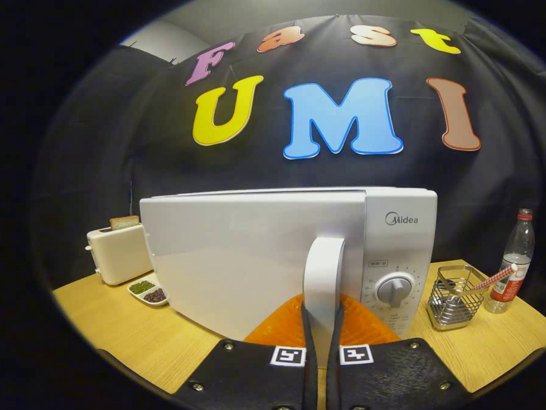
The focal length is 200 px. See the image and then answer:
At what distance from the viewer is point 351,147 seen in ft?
1.566

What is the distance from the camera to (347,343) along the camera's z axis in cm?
6.6

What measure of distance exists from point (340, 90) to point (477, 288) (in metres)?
0.644

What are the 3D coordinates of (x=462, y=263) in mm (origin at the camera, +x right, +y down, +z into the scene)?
(537, 197, 353)

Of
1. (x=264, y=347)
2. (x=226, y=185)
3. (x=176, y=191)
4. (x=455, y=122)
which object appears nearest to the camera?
(x=264, y=347)

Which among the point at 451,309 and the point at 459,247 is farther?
the point at 459,247

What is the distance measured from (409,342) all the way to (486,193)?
617 mm

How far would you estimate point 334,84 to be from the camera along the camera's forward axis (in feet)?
1.595

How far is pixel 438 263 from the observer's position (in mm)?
400

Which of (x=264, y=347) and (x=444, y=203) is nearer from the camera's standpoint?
(x=264, y=347)

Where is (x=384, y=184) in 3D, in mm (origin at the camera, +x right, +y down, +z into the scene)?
(284, -66, 454)

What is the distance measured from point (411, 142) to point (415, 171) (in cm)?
9.4

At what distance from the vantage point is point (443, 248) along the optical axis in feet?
1.315

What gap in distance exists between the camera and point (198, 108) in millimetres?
700

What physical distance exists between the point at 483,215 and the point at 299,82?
755 mm

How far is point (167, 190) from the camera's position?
2.524ft

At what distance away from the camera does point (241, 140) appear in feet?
2.033
